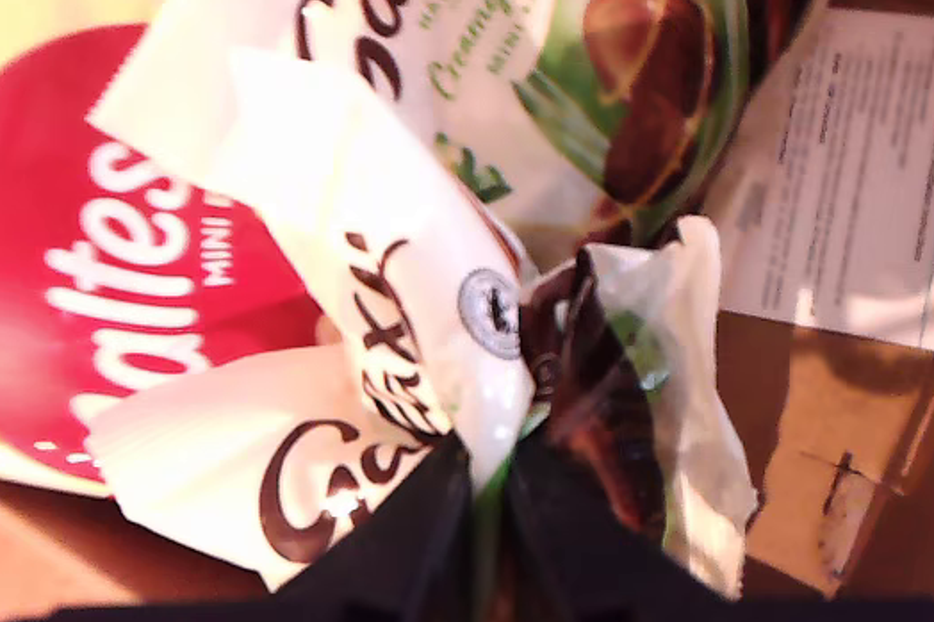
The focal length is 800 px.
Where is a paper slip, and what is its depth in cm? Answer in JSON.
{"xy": [858, 223], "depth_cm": 19.7}
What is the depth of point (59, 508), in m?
0.178
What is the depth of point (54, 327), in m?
0.166
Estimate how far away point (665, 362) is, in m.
0.129
